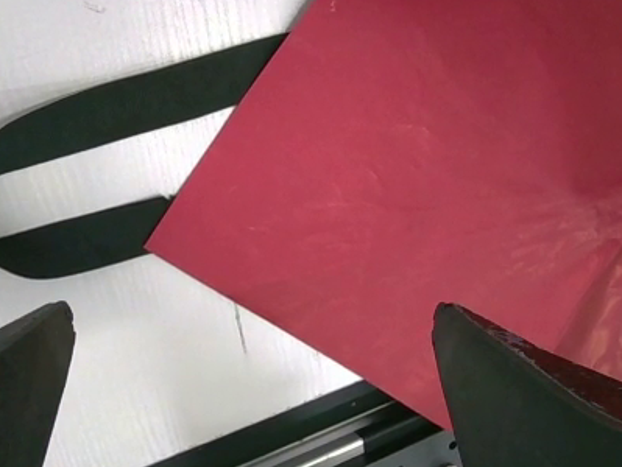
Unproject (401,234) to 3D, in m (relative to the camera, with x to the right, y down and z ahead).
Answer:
(0.048, 0.001, 0.333)

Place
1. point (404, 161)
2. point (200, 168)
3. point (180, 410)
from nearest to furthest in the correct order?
1. point (200, 168)
2. point (180, 410)
3. point (404, 161)

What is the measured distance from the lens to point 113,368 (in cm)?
27.6

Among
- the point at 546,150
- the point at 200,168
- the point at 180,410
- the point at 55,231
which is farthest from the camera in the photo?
the point at 546,150

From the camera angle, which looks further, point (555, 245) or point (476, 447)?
point (555, 245)

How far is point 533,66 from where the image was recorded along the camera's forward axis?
1.135 feet

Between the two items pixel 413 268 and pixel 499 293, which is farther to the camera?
pixel 499 293

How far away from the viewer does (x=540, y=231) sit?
378mm

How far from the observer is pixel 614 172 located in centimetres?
39.4

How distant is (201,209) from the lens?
278 millimetres

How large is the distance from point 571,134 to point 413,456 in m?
0.215

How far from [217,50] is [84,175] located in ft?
0.256

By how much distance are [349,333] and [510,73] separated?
0.165 m

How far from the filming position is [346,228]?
12.47 inches

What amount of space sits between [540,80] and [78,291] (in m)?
0.269

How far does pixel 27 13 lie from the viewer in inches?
8.90

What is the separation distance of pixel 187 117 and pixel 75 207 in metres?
0.062

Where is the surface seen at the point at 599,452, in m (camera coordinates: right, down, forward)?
(0.037, 0.028, 0.080)

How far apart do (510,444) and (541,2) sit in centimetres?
29.4

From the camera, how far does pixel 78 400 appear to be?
0.894ft

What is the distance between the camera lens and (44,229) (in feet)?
0.805

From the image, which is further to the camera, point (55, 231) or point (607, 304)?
point (607, 304)

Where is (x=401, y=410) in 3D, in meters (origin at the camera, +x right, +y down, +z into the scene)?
(0.054, 0.107, 0.374)
